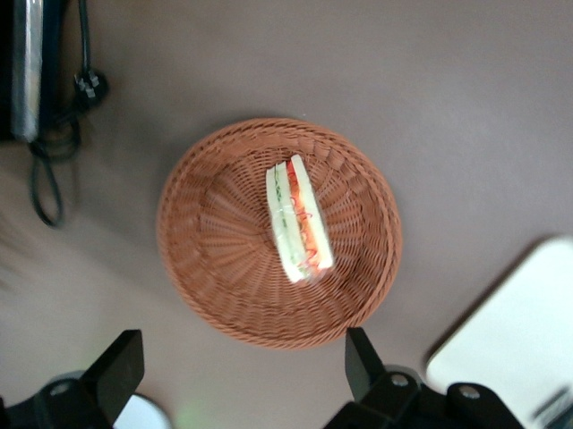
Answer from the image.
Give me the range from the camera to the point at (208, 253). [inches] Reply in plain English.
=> From where the picture was taken, the point at (208, 253) is about 19 in away.
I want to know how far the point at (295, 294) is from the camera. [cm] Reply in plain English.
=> Relative to the camera, the point at (295, 294) sits at a depth of 48 cm.
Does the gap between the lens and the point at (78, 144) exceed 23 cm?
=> Yes
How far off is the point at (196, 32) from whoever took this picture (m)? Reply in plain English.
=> The point at (196, 32) has a depth from the camera of 0.41 m.
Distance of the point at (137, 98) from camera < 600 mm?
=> Yes
